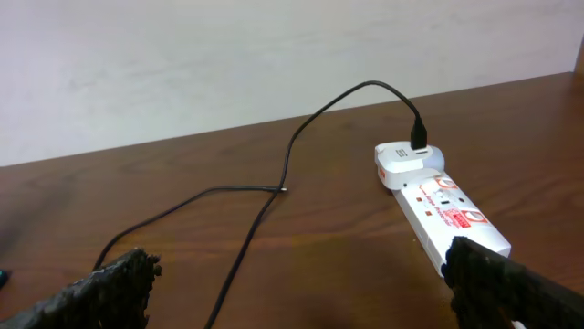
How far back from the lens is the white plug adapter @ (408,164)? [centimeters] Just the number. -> 32.5
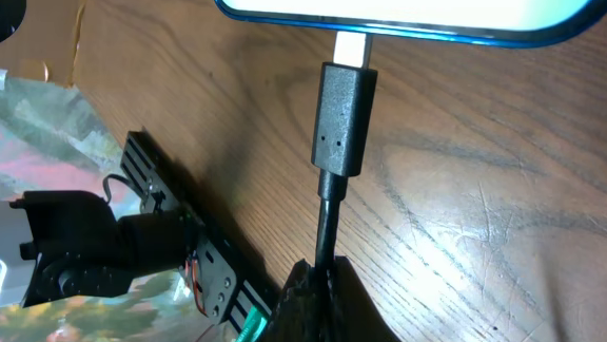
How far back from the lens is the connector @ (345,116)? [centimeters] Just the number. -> 7.7
